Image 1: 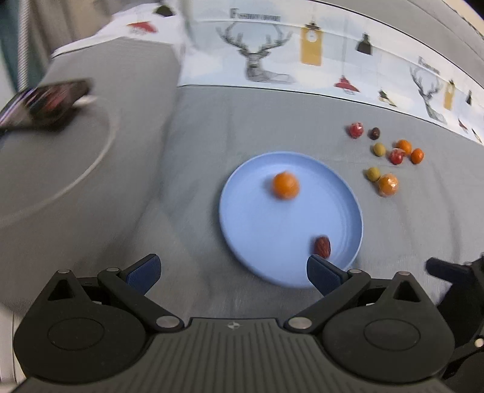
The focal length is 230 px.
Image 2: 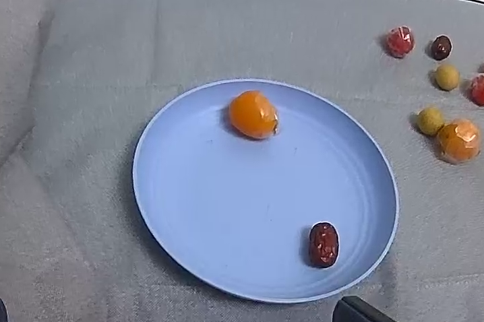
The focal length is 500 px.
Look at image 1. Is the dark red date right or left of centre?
Right
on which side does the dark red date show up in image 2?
Right
